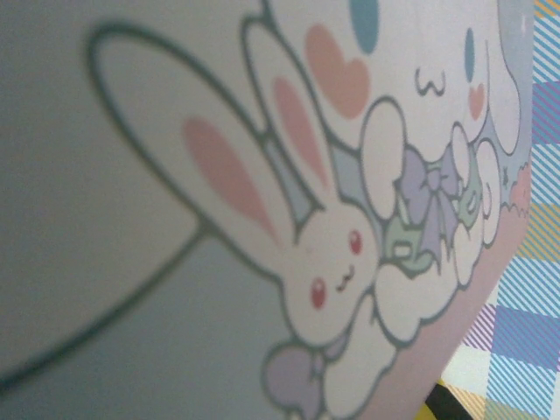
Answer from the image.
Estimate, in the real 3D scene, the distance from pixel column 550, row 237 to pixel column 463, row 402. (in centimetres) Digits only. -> 33.9
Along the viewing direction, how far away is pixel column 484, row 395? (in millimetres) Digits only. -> 602
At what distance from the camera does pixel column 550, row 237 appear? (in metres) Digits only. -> 0.513
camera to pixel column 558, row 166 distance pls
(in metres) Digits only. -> 0.495
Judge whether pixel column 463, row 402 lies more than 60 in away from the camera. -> No.
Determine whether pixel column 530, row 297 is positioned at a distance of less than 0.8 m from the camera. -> Yes.
